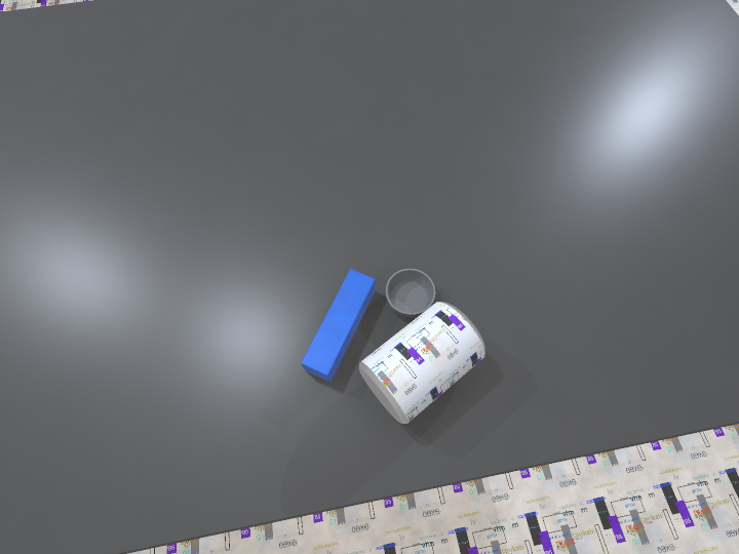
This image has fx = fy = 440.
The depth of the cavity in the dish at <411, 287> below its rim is 2 centimeters.
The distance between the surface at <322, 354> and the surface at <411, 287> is 13 centimeters.
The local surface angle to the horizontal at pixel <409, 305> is 0°.
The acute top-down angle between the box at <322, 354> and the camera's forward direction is 25°.
